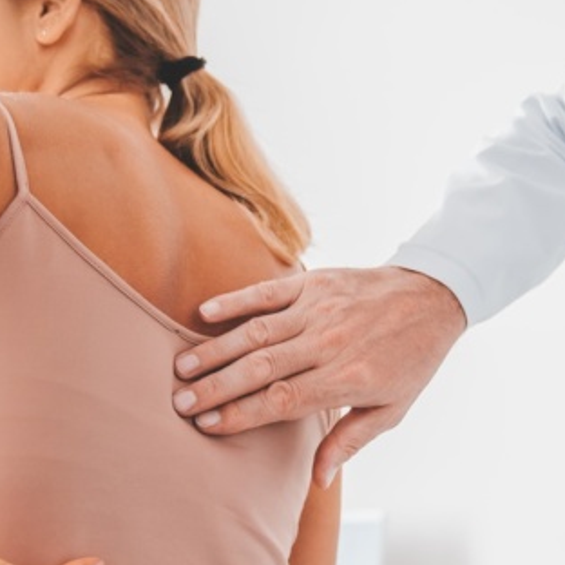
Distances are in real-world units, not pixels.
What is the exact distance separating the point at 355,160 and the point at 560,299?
511mm

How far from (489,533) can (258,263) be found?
166 centimetres

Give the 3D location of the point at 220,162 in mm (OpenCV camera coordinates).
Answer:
(-44, -86, 1215)

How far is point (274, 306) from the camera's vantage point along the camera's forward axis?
1.13 m

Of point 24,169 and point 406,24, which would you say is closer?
point 24,169

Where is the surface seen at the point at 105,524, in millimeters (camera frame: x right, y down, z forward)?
(-102, 141, 989)

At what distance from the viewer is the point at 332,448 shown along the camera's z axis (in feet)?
3.90

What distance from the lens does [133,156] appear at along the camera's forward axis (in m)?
1.09

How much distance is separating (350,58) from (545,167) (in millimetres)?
1614

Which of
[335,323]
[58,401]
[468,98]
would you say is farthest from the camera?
[468,98]

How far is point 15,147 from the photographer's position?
3.26 ft

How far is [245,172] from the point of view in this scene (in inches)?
48.5

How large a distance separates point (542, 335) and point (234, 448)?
1.73 metres

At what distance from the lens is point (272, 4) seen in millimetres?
3226

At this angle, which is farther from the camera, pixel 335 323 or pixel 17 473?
pixel 335 323

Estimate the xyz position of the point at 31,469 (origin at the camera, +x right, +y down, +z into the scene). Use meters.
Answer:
(-0.14, 0.11, 0.98)

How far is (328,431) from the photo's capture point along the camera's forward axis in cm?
124

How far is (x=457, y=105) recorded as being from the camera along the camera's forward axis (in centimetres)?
291

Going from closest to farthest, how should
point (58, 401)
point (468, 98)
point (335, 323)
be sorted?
point (58, 401) → point (335, 323) → point (468, 98)

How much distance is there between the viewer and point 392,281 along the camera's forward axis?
1319mm

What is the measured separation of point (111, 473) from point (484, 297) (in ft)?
1.61

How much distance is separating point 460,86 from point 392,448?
2.08ft

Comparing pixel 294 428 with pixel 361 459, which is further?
pixel 361 459
